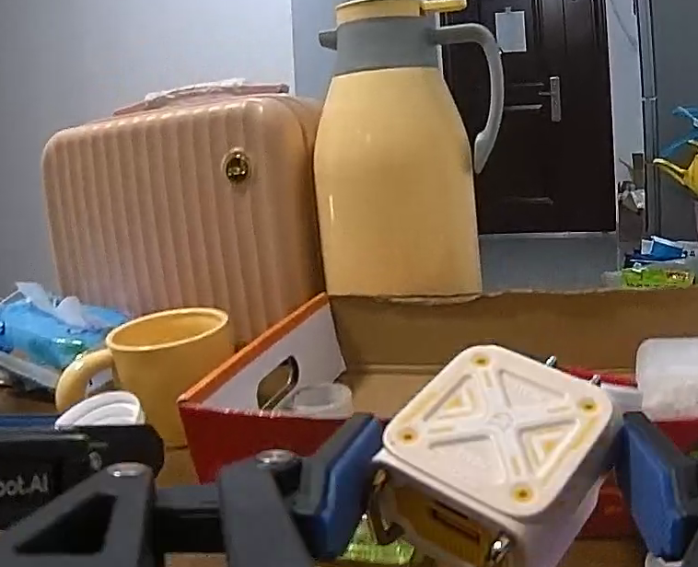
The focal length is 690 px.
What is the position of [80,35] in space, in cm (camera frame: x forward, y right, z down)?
(323.4, -145.8, -125.0)

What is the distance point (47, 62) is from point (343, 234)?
3452mm

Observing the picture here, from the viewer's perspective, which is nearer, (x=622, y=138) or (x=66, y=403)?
(x=66, y=403)

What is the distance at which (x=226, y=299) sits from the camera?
62.3cm

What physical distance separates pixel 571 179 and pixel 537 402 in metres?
4.651

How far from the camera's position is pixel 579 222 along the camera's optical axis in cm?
450.2

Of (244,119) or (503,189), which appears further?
(503,189)

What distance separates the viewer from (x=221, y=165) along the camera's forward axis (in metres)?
0.591

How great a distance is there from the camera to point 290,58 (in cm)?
281.1

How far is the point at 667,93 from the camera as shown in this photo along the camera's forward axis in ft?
8.774

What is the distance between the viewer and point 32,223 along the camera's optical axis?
365.7 cm

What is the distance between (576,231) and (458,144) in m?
4.193

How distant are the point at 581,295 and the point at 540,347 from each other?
0.053 m

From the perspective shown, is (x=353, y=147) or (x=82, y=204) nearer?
(x=353, y=147)

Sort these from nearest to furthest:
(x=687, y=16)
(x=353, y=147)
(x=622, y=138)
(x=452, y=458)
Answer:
(x=452, y=458), (x=353, y=147), (x=687, y=16), (x=622, y=138)

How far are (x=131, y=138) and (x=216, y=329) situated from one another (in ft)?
0.802

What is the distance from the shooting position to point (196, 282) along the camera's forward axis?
0.630 metres

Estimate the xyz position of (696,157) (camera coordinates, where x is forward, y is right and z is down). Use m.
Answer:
(2.407, 1.345, -0.498)

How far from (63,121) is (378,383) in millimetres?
3387

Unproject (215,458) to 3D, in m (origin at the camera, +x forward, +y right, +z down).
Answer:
(0.367, -0.076, 0.095)

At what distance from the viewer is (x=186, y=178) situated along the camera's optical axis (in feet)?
1.992

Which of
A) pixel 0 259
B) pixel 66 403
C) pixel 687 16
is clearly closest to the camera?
pixel 66 403

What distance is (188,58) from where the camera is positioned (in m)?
3.001
